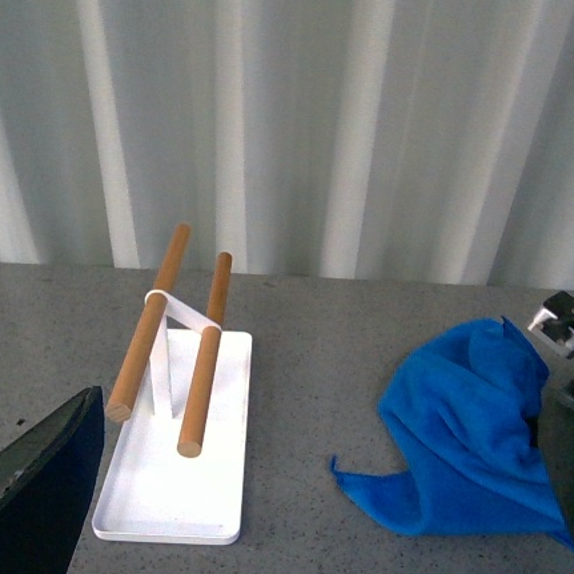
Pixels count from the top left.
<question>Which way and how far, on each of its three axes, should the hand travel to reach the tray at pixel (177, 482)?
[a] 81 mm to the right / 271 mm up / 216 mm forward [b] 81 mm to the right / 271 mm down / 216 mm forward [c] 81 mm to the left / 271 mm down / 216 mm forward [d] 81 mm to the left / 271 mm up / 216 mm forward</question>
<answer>[c] 81 mm to the left / 271 mm down / 216 mm forward</answer>
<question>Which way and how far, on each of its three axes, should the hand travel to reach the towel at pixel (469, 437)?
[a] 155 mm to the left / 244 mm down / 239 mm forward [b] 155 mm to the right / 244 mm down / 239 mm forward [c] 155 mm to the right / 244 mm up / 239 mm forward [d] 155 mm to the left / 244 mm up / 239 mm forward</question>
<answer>[b] 155 mm to the right / 244 mm down / 239 mm forward</answer>
